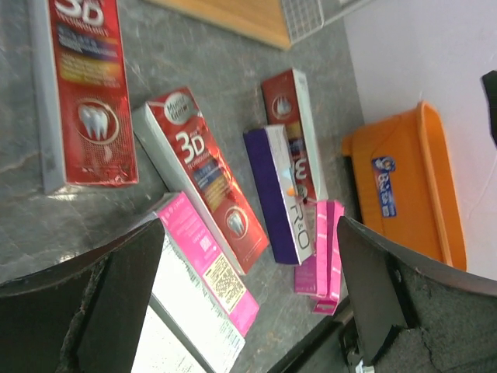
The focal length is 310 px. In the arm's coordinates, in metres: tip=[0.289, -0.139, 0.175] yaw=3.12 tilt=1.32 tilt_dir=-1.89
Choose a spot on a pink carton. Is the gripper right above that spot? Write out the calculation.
Pink carton: pixel (178, 215)
Going straight down, the gripper lands at: (106, 249)
Offset right in the image: about 0.048 m
Offset up in the image: about 0.032 m
Image right, in the arm's axes = (cos(yaw), sin(yaw)) = (cos(3.12), sin(3.12)) = (-1.000, 0.022)
Image up, in the arm's axes = (-sin(yaw), cos(yaw)) = (-0.022, -1.000)
Move = offset right * image right + offset up * image up = 0.048 * (-1.000, 0.022) + 0.032 * (-0.022, -1.000) = (-0.049, -0.031) m
New position = tip + move = (0.289, -0.139) + (-0.049, -0.031) = (0.240, -0.170) m
Distance to move = sqrt((-0.049)^2 + (-0.031)^2) = 0.058 m
Lined up (within 0.02 m)? 0.058 >= 0.02, so no
